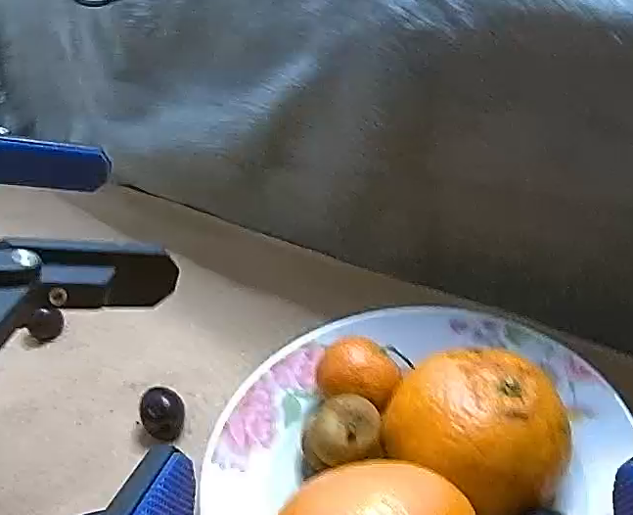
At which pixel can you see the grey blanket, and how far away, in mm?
(591, 117), 215 mm

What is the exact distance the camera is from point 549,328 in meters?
0.284

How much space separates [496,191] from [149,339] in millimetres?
202

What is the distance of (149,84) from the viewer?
354mm

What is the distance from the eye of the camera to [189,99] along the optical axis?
13.34 inches

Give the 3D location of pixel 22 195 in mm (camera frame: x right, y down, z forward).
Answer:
(-253, -55, 472)

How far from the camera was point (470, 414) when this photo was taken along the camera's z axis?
19.9 centimetres

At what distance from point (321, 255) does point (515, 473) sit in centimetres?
18.9

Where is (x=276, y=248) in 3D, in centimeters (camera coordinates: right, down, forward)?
(-2.5, -0.6, 37.3)

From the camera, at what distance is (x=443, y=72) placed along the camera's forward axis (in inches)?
9.42

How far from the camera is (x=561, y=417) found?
0.676 ft

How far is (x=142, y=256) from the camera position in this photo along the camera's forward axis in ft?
0.542

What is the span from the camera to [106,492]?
0.252m

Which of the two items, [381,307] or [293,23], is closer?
[293,23]

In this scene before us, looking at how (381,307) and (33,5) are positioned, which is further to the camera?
(33,5)

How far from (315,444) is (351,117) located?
5.74 inches

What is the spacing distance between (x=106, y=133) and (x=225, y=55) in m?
0.130

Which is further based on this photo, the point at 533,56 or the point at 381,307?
the point at 381,307
